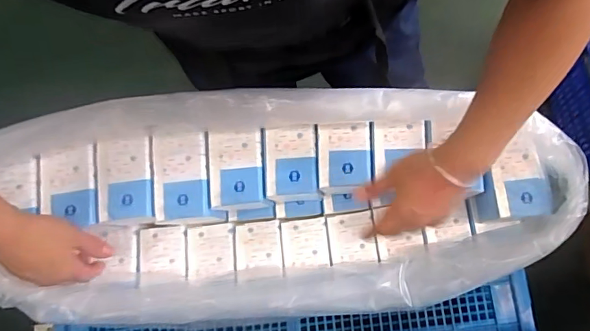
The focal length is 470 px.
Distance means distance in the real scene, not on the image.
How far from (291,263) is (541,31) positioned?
1.388 feet

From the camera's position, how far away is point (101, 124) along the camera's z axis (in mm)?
573

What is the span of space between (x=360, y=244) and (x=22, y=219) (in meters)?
0.381

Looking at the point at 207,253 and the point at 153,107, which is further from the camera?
the point at 207,253

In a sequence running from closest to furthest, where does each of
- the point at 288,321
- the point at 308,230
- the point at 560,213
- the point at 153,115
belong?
the point at 560,213
the point at 153,115
the point at 308,230
the point at 288,321

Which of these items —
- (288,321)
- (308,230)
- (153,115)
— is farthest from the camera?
(288,321)

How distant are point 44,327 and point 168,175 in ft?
2.896

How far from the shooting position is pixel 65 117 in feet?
1.848

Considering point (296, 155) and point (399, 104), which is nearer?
point (399, 104)

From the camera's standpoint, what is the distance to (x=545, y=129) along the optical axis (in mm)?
480

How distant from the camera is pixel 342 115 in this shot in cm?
52.9

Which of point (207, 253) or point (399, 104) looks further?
point (207, 253)

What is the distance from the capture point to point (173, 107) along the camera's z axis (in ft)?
1.822

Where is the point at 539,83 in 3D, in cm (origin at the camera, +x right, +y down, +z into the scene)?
(21.8, -7.3, 39.0)

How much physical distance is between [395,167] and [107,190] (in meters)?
0.348

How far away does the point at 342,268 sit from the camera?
2.083ft

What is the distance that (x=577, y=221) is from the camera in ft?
1.586

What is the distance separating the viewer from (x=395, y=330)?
76.9cm

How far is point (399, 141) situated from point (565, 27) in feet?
0.783

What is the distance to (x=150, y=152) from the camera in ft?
1.984

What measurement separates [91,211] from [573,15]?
55.6cm

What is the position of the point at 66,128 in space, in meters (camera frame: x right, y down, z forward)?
(-0.257, -0.044, 0.580)

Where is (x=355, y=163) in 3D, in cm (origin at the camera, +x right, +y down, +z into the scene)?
(7.6, -0.2, 56.3)
